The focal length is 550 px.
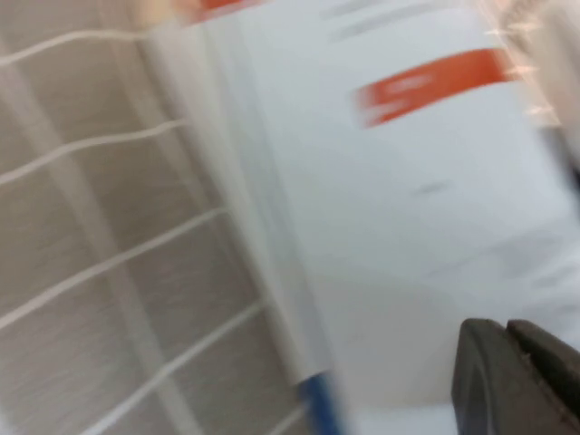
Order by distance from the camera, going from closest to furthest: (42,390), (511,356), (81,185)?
(511,356)
(42,390)
(81,185)

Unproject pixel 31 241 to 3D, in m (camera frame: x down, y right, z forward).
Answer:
(0.005, -0.081, 0.174)

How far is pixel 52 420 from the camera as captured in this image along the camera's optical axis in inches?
6.20

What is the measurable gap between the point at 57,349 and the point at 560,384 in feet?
0.450

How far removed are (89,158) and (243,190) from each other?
6.3 centimetres

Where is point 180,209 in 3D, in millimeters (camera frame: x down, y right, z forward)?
(-6, -42, 215)

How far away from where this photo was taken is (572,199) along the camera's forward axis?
8.54 inches

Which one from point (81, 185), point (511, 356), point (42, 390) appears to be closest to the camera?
point (511, 356)

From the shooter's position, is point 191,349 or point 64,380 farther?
point 191,349

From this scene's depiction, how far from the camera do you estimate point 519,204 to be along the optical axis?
8.43 inches

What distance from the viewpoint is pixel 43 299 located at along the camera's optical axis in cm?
16.9

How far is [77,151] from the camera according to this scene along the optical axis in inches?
7.75

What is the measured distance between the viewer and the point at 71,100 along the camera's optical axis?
0.204 meters

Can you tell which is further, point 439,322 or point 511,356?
point 439,322

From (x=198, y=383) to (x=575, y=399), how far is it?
131mm

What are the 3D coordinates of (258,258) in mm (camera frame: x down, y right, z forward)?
(14, -12, 225)

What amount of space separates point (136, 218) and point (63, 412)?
7.1 centimetres

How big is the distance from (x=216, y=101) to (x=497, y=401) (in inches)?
7.52

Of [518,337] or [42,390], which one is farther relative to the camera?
[42,390]

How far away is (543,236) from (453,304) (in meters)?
0.043

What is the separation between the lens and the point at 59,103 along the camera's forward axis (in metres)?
0.200

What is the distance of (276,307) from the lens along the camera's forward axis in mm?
222

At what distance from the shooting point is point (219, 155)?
0.232 metres
